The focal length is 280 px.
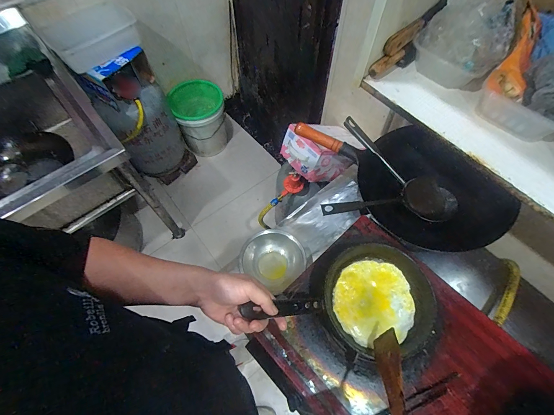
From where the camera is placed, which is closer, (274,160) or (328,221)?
(328,221)

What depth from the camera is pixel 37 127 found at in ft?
3.536

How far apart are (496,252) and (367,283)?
22.31 inches

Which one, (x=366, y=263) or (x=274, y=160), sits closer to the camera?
(x=366, y=263)

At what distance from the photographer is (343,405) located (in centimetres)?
50.6

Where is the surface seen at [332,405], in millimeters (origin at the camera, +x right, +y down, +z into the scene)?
(100, 356, 506)

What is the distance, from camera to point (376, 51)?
49.8cm

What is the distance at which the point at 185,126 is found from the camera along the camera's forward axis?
5.116ft

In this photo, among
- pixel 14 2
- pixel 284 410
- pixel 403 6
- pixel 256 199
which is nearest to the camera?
pixel 403 6

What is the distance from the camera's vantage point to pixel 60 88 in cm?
106.5

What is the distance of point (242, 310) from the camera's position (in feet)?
1.389

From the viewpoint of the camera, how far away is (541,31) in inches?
17.72

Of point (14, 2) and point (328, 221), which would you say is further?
point (14, 2)

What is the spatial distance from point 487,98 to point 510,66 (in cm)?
5.9

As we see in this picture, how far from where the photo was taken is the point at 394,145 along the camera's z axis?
0.759 meters

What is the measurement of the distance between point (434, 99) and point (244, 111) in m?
1.551

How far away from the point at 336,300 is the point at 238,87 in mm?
1729

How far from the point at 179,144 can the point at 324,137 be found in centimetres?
101.6

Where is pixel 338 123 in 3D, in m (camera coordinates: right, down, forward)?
(0.245, -0.337, 1.132)

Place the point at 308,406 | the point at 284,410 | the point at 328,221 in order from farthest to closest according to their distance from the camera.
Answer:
1. the point at 284,410
2. the point at 328,221
3. the point at 308,406

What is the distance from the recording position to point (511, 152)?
1.559ft

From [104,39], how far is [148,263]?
96.9 centimetres

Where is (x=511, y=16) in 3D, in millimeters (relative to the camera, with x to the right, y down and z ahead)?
(360, -294, 434)
